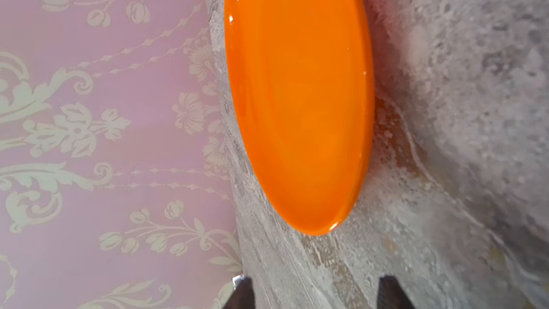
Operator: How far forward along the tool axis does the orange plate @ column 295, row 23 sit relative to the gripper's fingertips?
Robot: 8.1 cm.
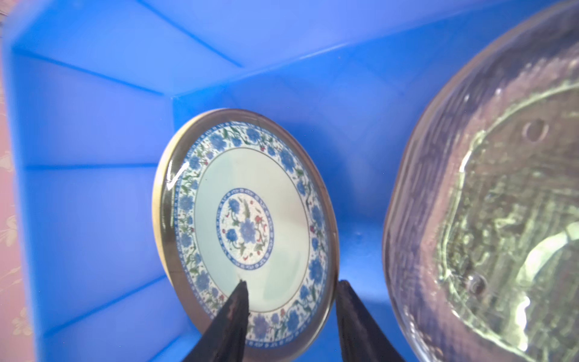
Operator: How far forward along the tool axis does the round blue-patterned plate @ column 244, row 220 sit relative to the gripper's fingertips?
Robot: 5.5 cm.
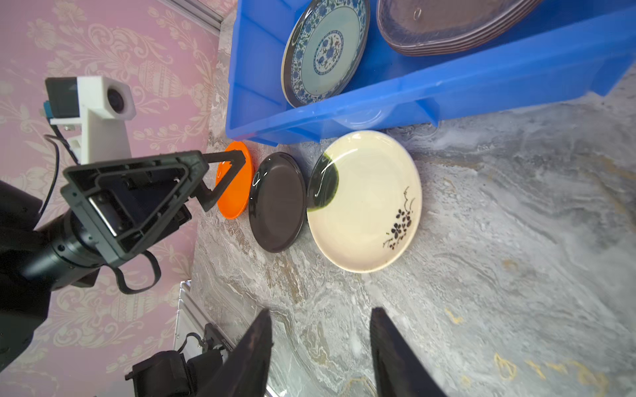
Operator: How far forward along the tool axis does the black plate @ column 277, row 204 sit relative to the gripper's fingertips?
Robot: 25.7 cm.
